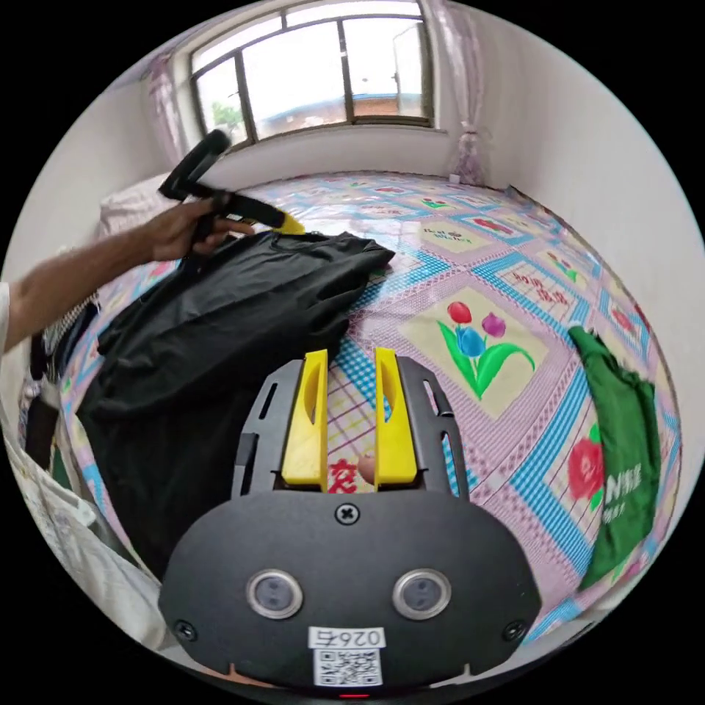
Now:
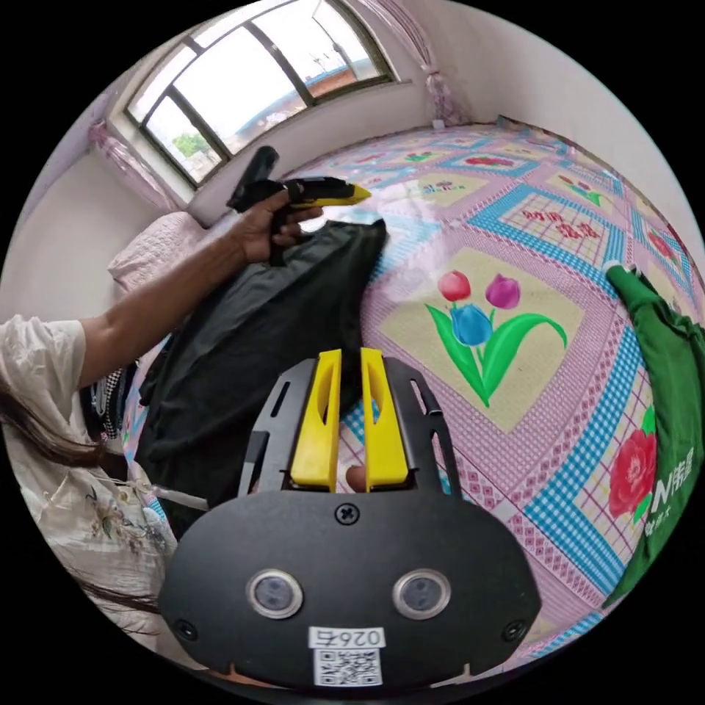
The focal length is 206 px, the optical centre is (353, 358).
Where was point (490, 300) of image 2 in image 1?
[484, 328]
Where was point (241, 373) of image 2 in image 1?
[248, 339]
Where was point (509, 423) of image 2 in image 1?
[496, 413]
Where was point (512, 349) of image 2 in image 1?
[497, 364]
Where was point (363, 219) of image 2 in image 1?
[381, 241]
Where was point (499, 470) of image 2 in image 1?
[491, 446]
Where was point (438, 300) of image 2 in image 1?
[447, 320]
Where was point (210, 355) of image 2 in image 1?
[206, 315]
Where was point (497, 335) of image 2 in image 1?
[488, 353]
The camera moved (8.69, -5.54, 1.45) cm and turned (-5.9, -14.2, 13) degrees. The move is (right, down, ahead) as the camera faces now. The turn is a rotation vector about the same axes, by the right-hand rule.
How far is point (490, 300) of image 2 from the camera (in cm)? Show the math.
In image 1: (484, 328)
Lens distortion: too large to triangulate
Depth ≈ 19.9 cm
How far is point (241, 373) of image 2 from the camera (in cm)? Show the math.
In image 1: (248, 339)
Lens distortion: too large to triangulate
Depth ≈ 29.5 cm
